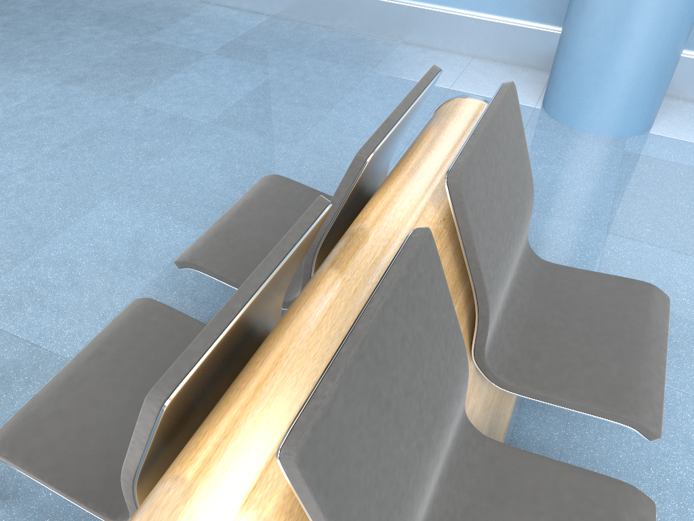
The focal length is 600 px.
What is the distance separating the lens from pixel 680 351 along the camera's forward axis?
2.02 meters

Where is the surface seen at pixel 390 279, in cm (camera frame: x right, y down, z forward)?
(7, 3, 92)

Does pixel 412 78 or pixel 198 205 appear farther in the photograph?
pixel 412 78

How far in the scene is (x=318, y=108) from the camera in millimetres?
3236

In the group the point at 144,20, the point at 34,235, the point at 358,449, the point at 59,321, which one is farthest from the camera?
the point at 144,20

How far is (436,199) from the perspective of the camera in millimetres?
1284

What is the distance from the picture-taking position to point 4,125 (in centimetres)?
299

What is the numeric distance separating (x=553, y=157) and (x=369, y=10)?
1.74 metres

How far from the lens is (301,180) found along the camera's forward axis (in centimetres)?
271

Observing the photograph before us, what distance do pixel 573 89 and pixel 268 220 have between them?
2003 mm

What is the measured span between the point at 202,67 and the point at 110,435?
2784mm

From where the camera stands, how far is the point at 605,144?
304cm

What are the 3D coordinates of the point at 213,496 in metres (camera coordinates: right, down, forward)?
(-0.17, 0.30, 0.76)

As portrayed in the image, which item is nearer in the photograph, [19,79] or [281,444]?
[281,444]

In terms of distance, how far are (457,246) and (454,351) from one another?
0.95 ft

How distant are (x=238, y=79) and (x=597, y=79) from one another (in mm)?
1929

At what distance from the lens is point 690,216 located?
260 cm

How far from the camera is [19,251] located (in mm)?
2284

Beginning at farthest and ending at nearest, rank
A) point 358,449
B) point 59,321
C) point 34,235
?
point 34,235 > point 59,321 > point 358,449

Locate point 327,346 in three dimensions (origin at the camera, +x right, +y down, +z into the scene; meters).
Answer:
(-0.03, 0.14, 0.95)

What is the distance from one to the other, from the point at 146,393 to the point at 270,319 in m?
0.34

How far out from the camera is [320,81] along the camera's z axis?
3.49m

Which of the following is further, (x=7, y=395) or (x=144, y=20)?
(x=144, y=20)
